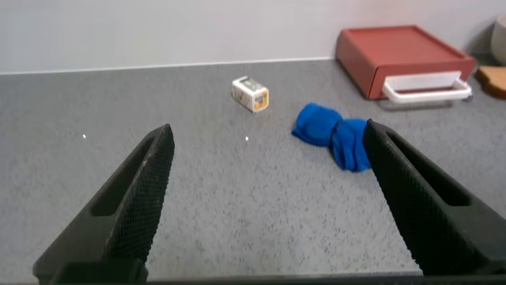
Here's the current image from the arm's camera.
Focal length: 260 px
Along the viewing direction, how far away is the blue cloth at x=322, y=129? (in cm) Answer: Approx. 42 centimetres
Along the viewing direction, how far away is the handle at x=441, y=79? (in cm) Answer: Approx. 50 centimetres
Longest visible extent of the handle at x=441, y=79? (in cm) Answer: Approx. 16 centimetres
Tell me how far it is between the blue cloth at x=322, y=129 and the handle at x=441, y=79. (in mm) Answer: Approx. 293 millimetres
